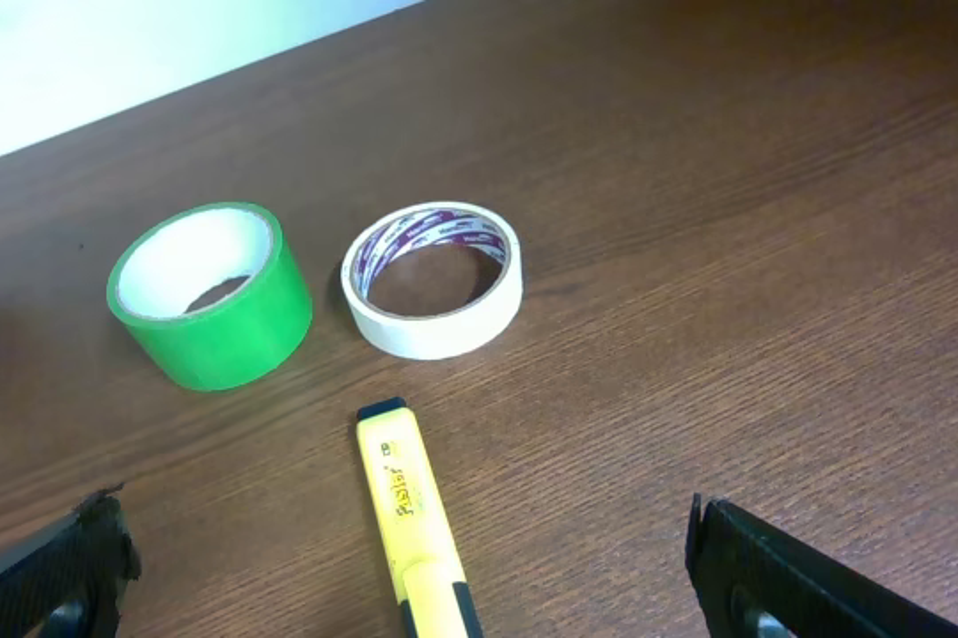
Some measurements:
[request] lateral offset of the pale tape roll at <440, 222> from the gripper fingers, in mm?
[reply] 13 mm right
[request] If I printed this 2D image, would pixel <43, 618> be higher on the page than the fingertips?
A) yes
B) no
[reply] B
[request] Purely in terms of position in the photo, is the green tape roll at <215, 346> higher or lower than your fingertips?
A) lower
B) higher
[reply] B
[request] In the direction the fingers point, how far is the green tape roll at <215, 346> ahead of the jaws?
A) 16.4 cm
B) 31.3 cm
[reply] A
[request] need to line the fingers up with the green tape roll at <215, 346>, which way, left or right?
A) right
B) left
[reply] B
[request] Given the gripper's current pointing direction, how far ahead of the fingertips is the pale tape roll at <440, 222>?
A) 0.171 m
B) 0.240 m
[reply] B
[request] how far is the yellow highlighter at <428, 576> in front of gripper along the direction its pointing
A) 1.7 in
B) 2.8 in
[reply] B
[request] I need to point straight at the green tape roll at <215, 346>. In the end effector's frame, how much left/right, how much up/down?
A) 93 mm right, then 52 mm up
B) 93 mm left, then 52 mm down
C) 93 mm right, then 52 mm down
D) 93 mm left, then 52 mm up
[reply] B
